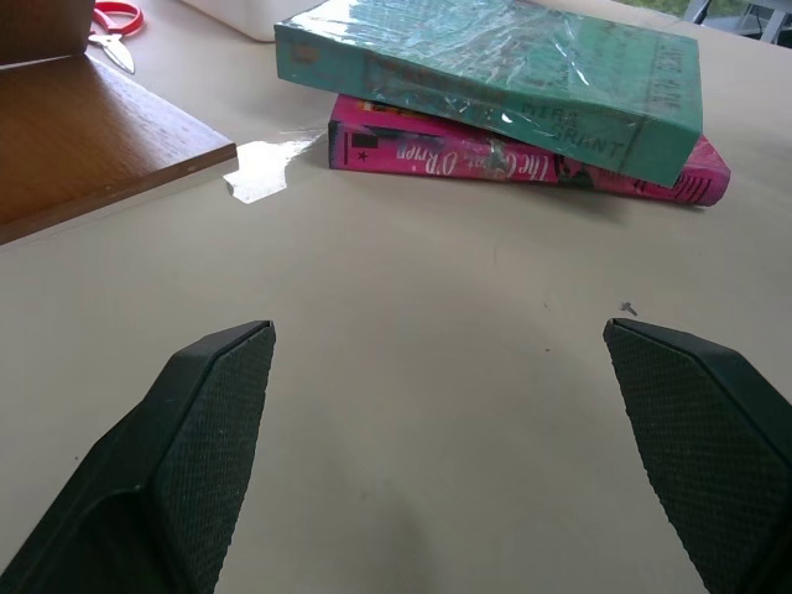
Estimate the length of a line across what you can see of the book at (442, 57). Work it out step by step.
Physical span: about 21.4 cm
Opposite edges: (284, 21), (701, 117)
Apparent span = sqrt((701 - 284)^2 + (117 - 21)^2) = 428 px
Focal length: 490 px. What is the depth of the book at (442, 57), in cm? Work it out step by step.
Distance = focal length * physical span / apparent span = 490 * 21.4 / 428 = 24.5 cm
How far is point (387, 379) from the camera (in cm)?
15.7
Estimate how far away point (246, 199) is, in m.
0.225
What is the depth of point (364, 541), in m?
0.119
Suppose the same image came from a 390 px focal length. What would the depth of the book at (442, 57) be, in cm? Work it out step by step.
Distance = focal length * physical span / apparent span = 390 * 21.4 / 428 = 19.5 cm
